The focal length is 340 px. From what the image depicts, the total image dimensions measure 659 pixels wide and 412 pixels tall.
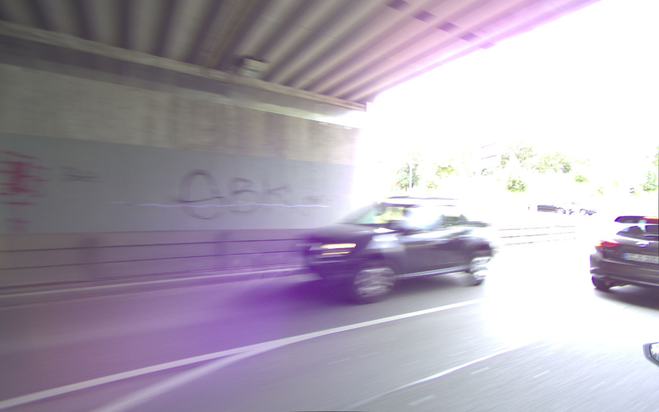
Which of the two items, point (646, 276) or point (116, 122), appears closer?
point (646, 276)

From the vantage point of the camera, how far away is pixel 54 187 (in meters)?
7.16

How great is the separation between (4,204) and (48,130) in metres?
1.64

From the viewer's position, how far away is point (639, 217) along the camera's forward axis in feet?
18.8

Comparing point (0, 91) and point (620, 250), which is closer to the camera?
point (620, 250)

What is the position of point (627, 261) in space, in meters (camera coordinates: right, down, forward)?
(4.87, 0.84, 5.58)

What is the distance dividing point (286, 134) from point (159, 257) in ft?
16.9

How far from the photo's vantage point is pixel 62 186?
7229 mm

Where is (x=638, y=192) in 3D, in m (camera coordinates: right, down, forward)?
(45.75, -2.28, 50.39)

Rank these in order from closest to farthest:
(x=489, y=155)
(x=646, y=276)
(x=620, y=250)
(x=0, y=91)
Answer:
(x=646, y=276), (x=620, y=250), (x=0, y=91), (x=489, y=155)

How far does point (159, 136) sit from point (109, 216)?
6.89 feet

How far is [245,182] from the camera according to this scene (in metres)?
9.35

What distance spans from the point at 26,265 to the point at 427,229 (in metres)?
6.31

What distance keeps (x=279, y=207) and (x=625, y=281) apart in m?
7.80

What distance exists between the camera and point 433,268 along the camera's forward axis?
599 cm

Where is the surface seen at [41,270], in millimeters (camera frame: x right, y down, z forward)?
(-4471, 910, 5198)

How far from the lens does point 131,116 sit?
25.8 feet

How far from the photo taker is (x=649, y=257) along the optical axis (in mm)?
5318

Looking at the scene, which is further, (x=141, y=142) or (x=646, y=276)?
(x=141, y=142)

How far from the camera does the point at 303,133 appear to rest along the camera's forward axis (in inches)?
404

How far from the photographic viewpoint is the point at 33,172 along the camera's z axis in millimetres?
6961

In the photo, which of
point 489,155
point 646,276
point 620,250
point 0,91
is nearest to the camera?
point 646,276

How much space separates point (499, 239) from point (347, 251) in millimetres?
3414
